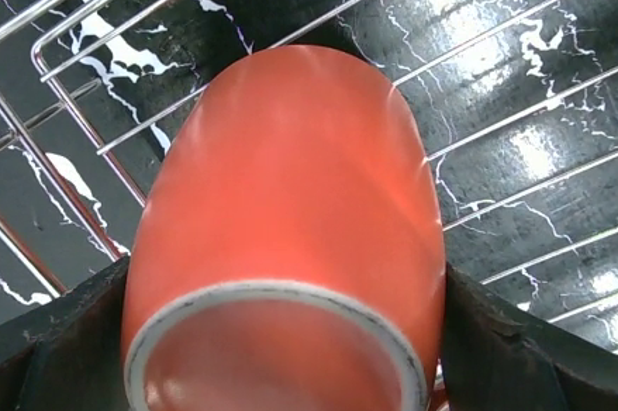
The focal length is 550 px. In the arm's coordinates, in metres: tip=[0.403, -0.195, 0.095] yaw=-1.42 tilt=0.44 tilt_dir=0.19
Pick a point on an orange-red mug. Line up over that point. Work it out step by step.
Orange-red mug: pixel (286, 290)
Where the gripper would land: (294, 271)
Offset right in the image ≈ -0.001 m
Offset up in the image ≈ 0.027 m (measured parallel to the ground, though from here the point appears below the landing spot)
Image right, in the arm's axes = (cos(yaw), sin(yaw)) = (cos(-1.42), sin(-1.42)) = (0.150, -0.989)
Image up, in the arm's axes = (-sin(yaw), cos(yaw)) = (0.989, 0.150)
Move = offset right · image right + offset up · image up = -0.001 · (0.150, -0.989) + 0.027 · (0.989, 0.150) = (0.027, 0.005) m
Goal = tip + move = (0.403, -0.195) + (0.027, 0.005) = (0.430, -0.190) m
Length of the move = √(0.027² + 0.005²) = 0.027 m
Lined up before moving (within 0.02 m)? 0.027 ≥ 0.02, so no
